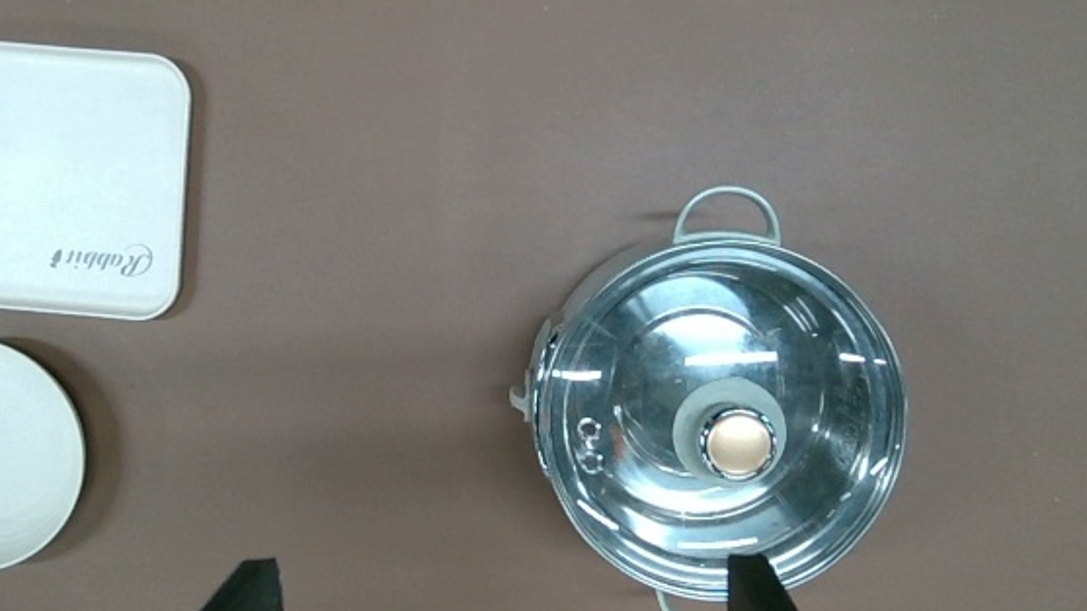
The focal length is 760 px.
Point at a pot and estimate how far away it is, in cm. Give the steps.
Location: (713, 393)
Edge pixels: (585, 538), (849, 289)
Span in pixels = √((849 − 585)² + (538 − 289)²) = 363 px
Real span ≈ 24.4 cm
Depth = focal length × real span / span in pixels = 760 × 24.4 / 363 = 51.1 cm
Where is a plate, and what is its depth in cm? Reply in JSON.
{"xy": [6, 455], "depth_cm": 63.8}
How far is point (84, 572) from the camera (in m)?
0.651
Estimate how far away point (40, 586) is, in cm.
65.2
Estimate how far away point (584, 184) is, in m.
0.625
